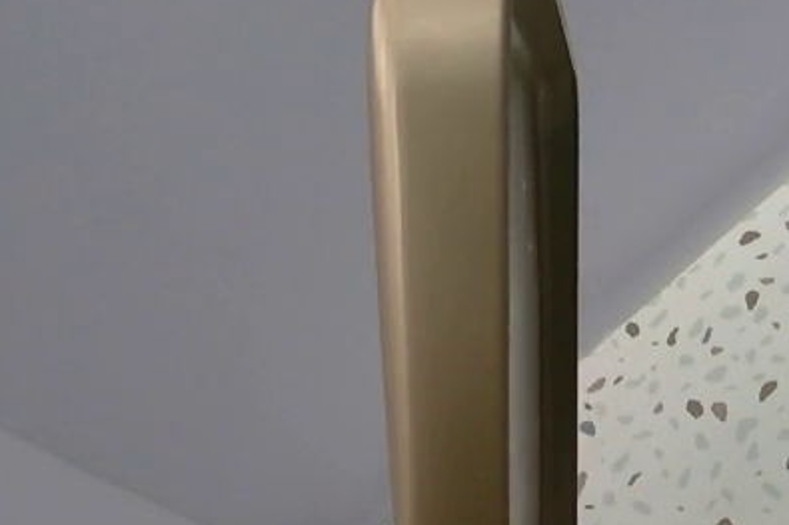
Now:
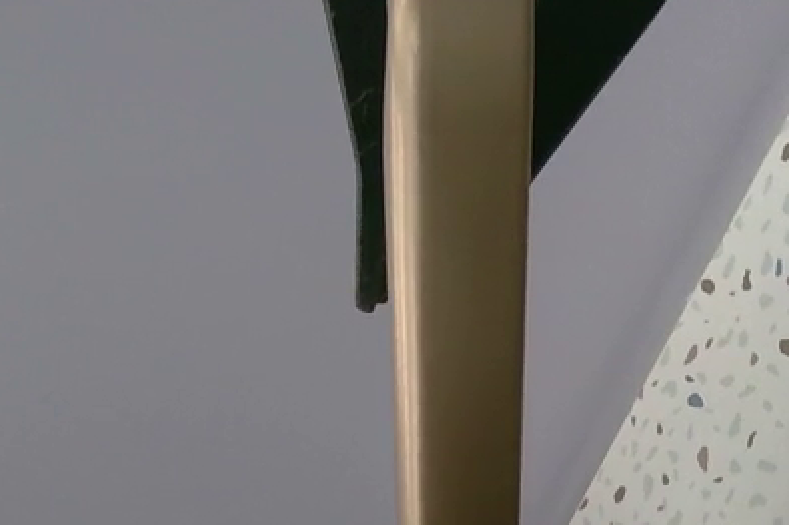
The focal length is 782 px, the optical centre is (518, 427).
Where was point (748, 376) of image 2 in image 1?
[647, 421]
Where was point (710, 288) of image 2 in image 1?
[634, 331]
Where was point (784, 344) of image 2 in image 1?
[691, 403]
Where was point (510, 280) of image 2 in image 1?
moved
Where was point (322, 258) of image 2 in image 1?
[293, 144]
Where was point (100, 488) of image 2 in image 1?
out of view
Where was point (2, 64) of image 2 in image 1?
out of view
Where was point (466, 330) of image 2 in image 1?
moved
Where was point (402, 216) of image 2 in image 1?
moved
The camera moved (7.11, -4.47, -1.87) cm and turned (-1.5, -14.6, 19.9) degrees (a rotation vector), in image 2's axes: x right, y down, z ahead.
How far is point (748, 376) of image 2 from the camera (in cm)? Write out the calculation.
In image 1: (647, 421)
Lens distortion: small
With the camera's turn undone = (647, 421) rotated by (1.5, 14.6, -19.9) degrees = (847, 316)
Disparity in x = 847 - 748 = 99 px
Pixels from centre = 847 - 518 = 329 px
Depth = (focal length * move right - pixels from centre * move ahead) / disparity = (782 * 7.11 - 329 * (-1.87)) / 99 = (5560.02 - (-615.23)) / 99 = 6175.25 / 99 = 62.4 cm
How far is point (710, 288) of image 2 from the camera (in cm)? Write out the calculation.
In image 1: (634, 331)
Lens distortion: small
With the camera's turn undone = (634, 331) rotated by (1.5, 14.6, -19.9) degrees = (799, 231)
Disparity in x = 799 - 710 = 89 px
Pixels from centre = 799 - 518 = 281 px
Depth = (focal length * move right - pixels from centre * move ahead) / disparity = (782 * 7.11 - 281 * (-1.87)) / 89 = (5560.02 - (-525.47)) / 89 = 6085.49 / 89 = 68.4 cm
